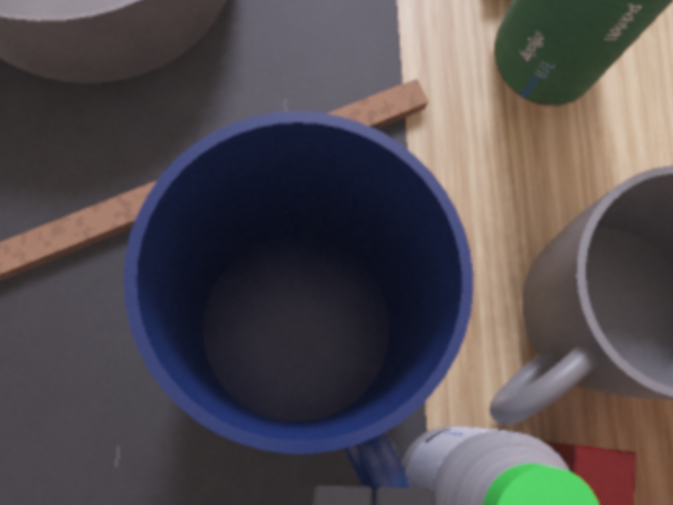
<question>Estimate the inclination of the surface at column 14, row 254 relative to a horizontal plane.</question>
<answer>1 deg</answer>
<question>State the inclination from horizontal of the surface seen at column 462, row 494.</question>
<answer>65 deg</answer>
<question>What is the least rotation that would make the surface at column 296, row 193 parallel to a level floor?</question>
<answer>89 deg</answer>
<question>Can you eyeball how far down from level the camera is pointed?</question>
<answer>76 deg</answer>
